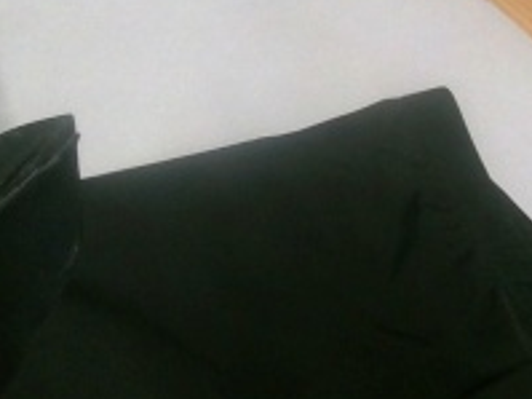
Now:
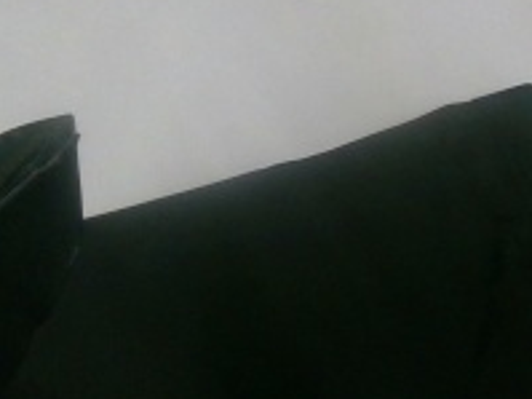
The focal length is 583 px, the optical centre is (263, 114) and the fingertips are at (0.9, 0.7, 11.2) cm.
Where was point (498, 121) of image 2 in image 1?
[421, 114]
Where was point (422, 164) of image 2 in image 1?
[363, 141]
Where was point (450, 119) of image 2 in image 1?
[385, 110]
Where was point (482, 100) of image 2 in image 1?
[409, 97]
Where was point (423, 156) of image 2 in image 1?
[364, 136]
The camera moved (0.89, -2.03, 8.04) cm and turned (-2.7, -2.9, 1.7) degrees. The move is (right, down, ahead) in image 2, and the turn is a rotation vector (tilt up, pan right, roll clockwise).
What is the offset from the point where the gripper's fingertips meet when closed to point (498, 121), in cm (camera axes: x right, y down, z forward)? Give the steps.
Match in image 1: (421, 114)
Lens distortion: small
Corrected for the turn = (421, 114) rotated by (2.7, 2.9, -1.7) degrees = (453, 81)
Disparity in x = 453 - 498 = -45 px
Pixels from centre = 453 - 263 = 190 px
Depth = (focal length * move right - pixels from centre * move ahead) / disparity = (583 * 0.89 - 190 * 8.04) / (-45) = (518.87 - 1527.6) / (-45) = -1008.73 / (-45) = 22.4 cm
Right of the camera = (x - centre x) * depth / focal length = (498 - 263) * 22.4 / 583 = 9.0 cm
Down from the camera = (y - centre y) * depth / focal length = (121 - 114) * 22.4 / 583 = 0.3 cm
From the fingertips = (right, down, depth) - fingertips = (9.0, 0.3, 22.4) - (0.9, 0.7, 11.2) = (8.1, -0.4, 11.2) cm
Is that point where the fingertips would close? no
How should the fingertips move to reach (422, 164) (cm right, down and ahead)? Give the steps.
Match in image 1: (363, 141)
Lens distortion: small
Corrected for the turn = (363, 141) rotated by (2.7, 2.9, -1.7) degrees = (394, 110)
Disparity in y = 110 - 164 = -54 px
Pixels from centre = 110 - 114 = -4 px
Depth = (focal length * move down - pixels from centre * move ahead) / disparity = (583 * (-2.03) - (-4) * 8.04) / (-54) = (-1183.49 - (-32.16)) / (-54) = -1151.33 / (-54) = 21.3 cm
Right of the camera = (x - centre x) * depth / focal length = (422 - 263) * 21.3 / 583 = 5.8 cm
Down from the camera = (y - centre y) * depth / focal length = (164 - 114) * 21.3 / 583 = 1.8 cm
From the fingertips = (right, down, depth) - fingertips = (5.8, 1.8, 21.3) - (0.9, 0.7, 11.2) = (4.9, 1.1, 10.1) cm
Is that point where the fingertips would close? no
